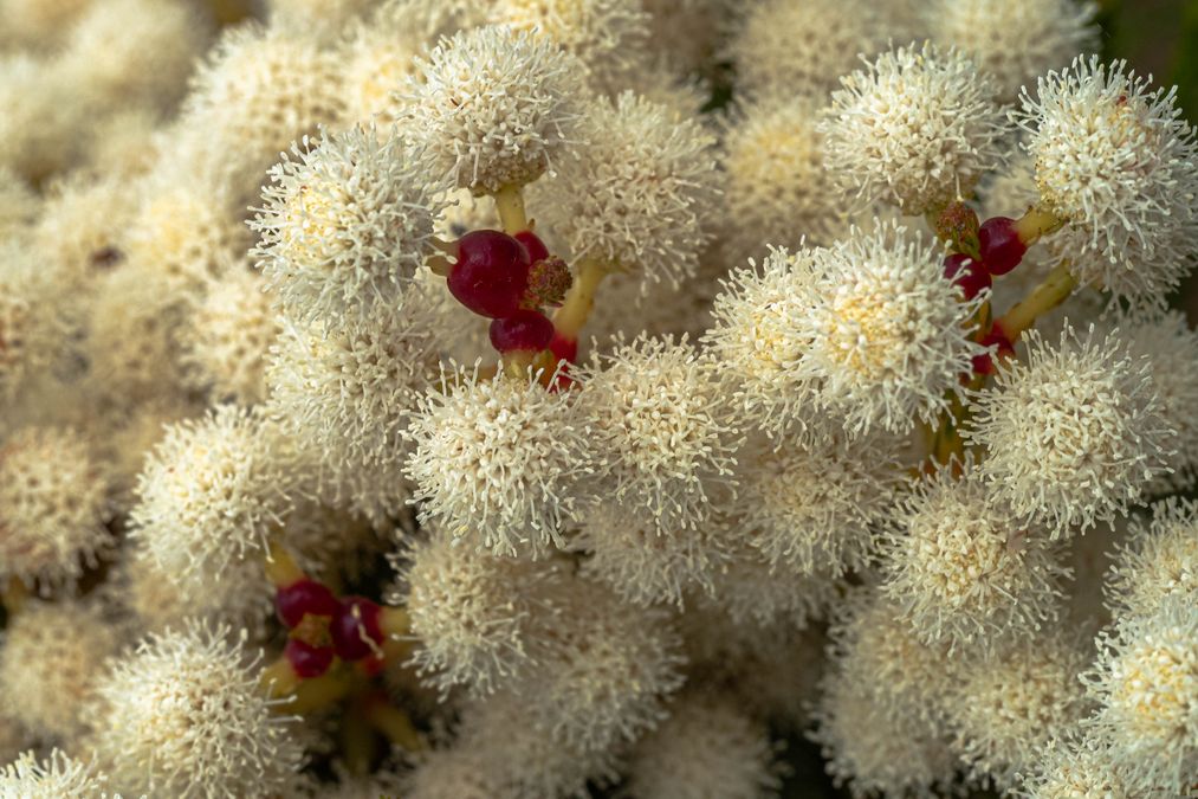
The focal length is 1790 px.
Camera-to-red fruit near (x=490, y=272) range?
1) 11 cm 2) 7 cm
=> 1) 11 cm
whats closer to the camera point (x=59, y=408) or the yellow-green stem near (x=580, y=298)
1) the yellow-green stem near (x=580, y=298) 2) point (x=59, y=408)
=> 1) the yellow-green stem near (x=580, y=298)
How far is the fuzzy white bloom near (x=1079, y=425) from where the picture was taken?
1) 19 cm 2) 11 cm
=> 2) 11 cm
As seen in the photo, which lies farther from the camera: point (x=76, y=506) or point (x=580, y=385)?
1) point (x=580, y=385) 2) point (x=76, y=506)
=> 2) point (x=76, y=506)
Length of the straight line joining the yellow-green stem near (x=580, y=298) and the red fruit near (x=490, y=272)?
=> 1 cm.
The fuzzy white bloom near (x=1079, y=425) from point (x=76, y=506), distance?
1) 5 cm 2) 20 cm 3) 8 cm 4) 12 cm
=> 3) 8 cm
